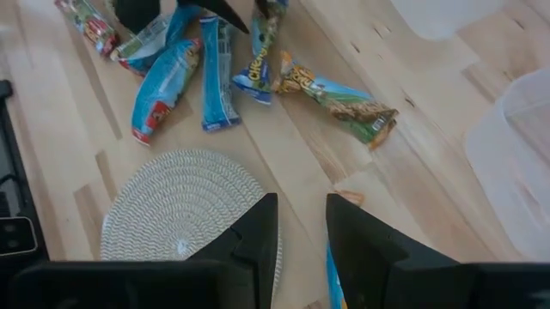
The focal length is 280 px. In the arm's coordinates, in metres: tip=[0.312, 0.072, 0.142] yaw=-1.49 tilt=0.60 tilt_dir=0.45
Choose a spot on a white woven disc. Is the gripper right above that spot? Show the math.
White woven disc: pixel (180, 214)
Going straight down, the gripper lands at: (328, 207)
Error right in the picture ≈ -0.149 m
Error up in the picture ≈ -0.007 m
Picture right, in the arm's axes = (cos(yaw), sin(yaw)) = (cos(-1.49), sin(-1.49)) = (0.081, -0.997)
Picture up, in the arm's axes = (-sin(yaw), cos(yaw)) = (0.997, 0.081)
Move = error right * picture right + error up * picture up = -0.149 * (0.081, -0.997) + (-0.007) * (0.997, 0.081) = (-0.019, 0.148) m
Goal = tip + move = (0.312, 0.072) + (-0.019, 0.148) = (0.293, 0.220) m
Distance to move = sqrt((-0.019)^2 + 0.148^2) = 0.149 m
Lined up (within 0.02 m)? 0.149 >= 0.02, so no
